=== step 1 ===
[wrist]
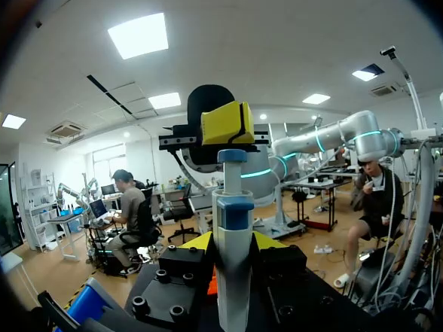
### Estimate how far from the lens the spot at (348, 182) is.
approx. 1.98 metres

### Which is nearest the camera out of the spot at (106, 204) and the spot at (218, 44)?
the spot at (218, 44)

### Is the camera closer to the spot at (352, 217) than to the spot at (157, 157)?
yes

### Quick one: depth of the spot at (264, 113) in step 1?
approx. 4.44 metres

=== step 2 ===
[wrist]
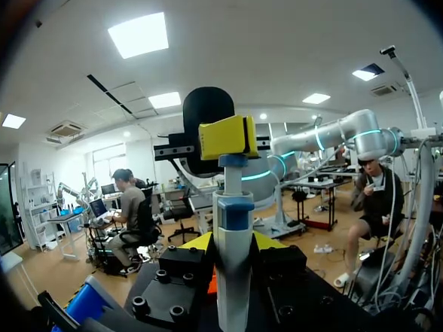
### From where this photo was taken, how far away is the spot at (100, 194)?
approx. 2.43 metres

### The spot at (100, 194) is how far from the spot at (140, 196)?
approx. 1.66 metres

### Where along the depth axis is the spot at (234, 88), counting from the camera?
approx. 2.94 metres

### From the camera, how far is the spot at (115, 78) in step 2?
approx. 1.66 metres

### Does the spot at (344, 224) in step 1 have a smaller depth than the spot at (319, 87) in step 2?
yes

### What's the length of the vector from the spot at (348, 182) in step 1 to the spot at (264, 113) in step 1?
approx. 3.16 metres

